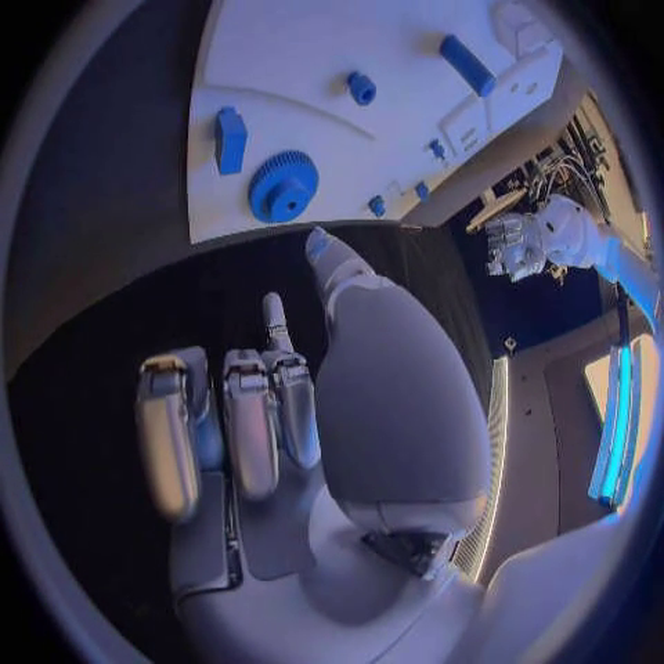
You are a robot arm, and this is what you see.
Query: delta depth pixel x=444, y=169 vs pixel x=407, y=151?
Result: 66 mm
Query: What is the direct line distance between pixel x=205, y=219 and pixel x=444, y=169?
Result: 345 mm
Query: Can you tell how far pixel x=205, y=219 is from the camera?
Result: 122 mm
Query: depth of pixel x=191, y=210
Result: 107 mm
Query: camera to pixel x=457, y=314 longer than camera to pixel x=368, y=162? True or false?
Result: True
